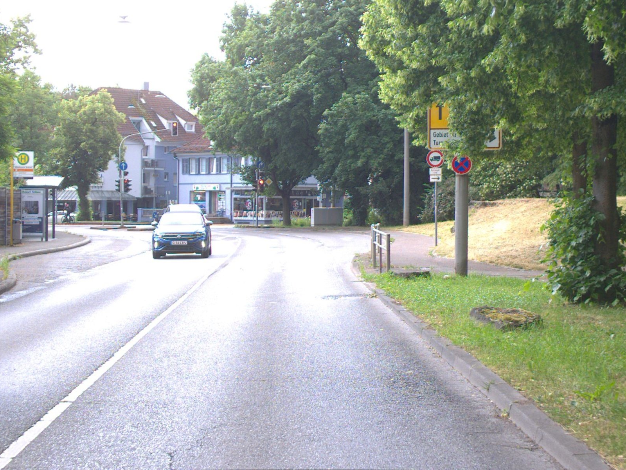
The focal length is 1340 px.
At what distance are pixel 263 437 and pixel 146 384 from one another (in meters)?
2.76

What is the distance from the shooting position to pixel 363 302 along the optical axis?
71.9 feet

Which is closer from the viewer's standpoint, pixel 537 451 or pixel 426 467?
pixel 426 467

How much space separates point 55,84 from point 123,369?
184ft

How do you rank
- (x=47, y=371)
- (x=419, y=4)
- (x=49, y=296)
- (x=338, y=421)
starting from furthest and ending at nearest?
(x=49, y=296)
(x=419, y=4)
(x=47, y=371)
(x=338, y=421)

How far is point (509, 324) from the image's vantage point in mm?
14946

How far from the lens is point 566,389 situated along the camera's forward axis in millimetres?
10466

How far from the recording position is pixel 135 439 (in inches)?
348

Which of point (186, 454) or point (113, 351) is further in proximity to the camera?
point (113, 351)

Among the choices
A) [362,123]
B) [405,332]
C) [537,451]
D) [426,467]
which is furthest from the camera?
[362,123]

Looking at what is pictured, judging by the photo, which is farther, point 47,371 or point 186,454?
point 47,371

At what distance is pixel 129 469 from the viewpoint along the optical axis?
785 cm

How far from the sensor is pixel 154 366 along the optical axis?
507 inches

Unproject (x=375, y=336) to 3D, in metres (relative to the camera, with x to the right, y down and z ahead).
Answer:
(0.75, 1.20, 16.10)

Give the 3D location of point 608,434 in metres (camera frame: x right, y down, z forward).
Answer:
(1.82, 1.22, 8.28)

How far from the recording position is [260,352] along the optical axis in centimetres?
1426

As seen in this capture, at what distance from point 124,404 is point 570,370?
12.6 ft

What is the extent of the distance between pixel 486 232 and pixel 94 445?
1530 inches

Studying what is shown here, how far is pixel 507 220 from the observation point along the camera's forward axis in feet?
159

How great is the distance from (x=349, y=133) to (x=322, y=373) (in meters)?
64.7

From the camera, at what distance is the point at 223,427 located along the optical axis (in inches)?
370

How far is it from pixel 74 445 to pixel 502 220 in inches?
1636

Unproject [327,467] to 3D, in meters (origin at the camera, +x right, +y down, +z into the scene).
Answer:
(0.08, 1.36, 7.91)
